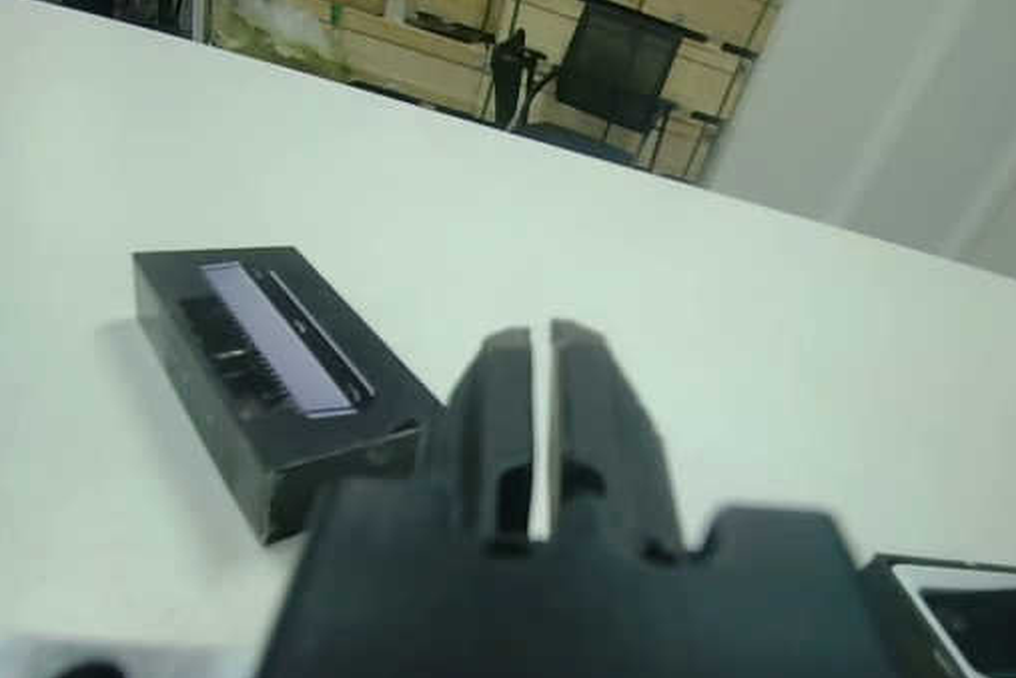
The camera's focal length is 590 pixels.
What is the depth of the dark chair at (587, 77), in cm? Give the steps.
Physical span ≈ 67.9 cm
Opposite edges: (494, 52), (665, 98)
Apparent span = √((665 − 494)² + (98 − 52)²) = 177 px
Depth = focal length × physical span ÷ apparent span = 590 × 67.9 ÷ 177 = 226.3 cm
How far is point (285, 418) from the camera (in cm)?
14.8
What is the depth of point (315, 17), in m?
2.164
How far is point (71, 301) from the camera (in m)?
0.201
